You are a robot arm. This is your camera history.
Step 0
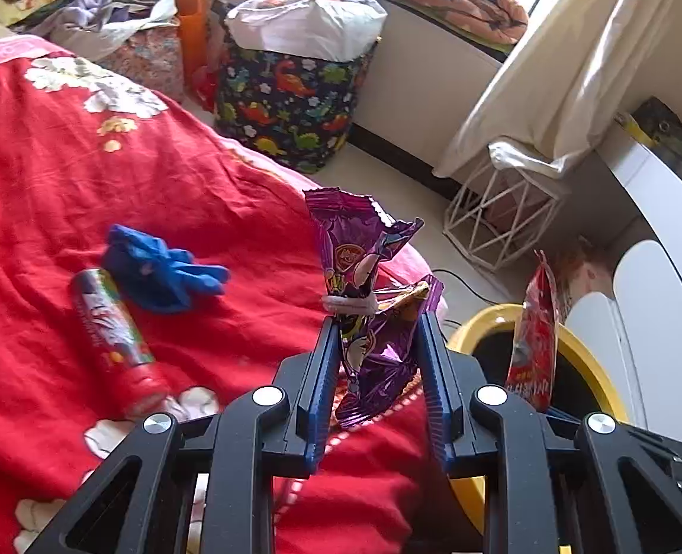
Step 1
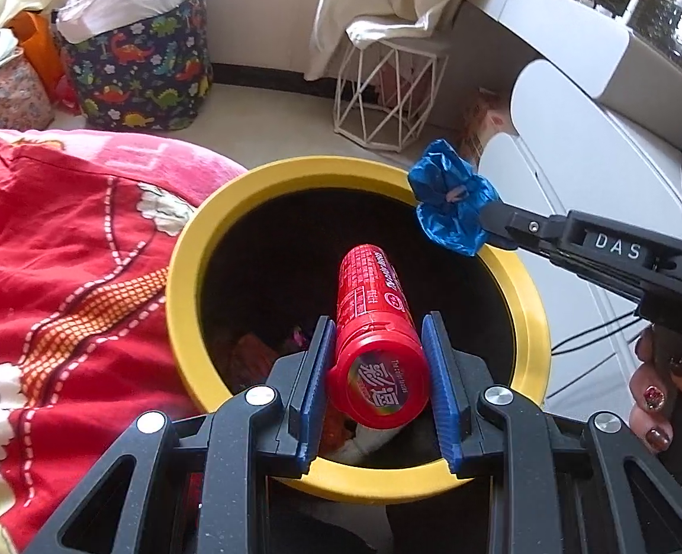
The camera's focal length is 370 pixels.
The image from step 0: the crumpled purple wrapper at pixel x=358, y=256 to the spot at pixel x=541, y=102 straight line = 1.297 m
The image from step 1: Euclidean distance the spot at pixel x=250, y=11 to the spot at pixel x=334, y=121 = 0.572 m
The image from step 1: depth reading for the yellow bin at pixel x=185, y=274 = 0.208 m
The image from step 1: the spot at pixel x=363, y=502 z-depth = 0.157 m
